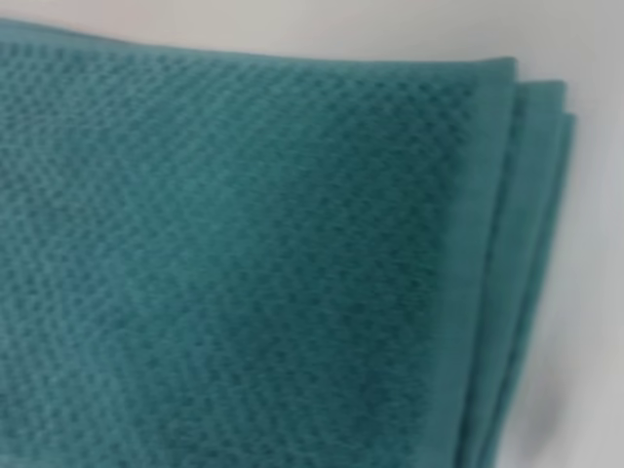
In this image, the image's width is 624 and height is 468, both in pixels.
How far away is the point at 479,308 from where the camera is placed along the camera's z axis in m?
0.229

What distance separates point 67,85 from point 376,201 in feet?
0.442

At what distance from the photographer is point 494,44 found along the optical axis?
0.236 meters

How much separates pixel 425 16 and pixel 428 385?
0.143 m

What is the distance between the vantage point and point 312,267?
233 mm

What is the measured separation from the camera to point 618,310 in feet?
0.751

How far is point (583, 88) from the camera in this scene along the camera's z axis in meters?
0.232

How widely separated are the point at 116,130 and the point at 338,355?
12.5 cm

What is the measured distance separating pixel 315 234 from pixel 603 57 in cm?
12.8

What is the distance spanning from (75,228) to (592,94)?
0.207m

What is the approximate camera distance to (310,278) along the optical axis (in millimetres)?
233

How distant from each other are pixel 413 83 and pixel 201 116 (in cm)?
8.4

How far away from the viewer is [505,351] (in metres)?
0.229

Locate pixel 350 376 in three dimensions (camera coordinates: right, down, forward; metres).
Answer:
(0.021, 0.056, 0.230)

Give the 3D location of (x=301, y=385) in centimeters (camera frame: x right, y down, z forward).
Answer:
(0.2, 6.0, 23.2)

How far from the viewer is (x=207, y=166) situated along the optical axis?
23.9 cm

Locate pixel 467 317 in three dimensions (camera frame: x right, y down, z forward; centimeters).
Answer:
(6.4, 3.3, 22.8)

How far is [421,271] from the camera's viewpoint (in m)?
0.229
